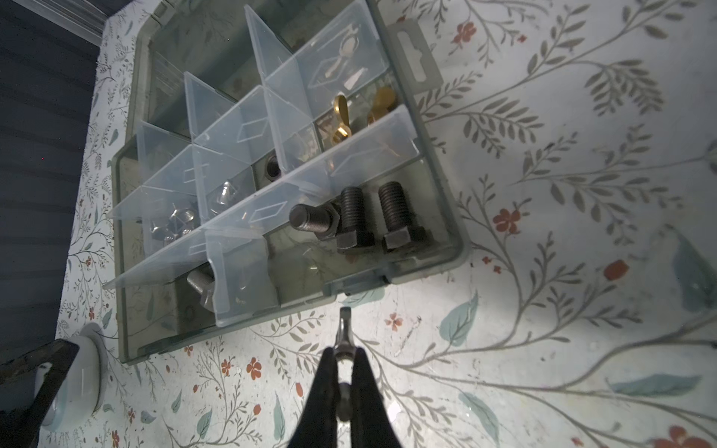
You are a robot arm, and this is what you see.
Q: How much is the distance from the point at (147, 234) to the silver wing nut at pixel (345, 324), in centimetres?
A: That's roughly 19.2 centimetres.
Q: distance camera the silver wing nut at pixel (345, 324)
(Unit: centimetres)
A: Somewhere near 10.5 centimetres.
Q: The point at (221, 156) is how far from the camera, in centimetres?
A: That's 20.3 centimetres.
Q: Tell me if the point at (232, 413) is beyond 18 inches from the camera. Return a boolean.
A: False
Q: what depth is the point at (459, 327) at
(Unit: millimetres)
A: Maybe 144 millimetres.
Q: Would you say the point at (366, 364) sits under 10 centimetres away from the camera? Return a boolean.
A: True
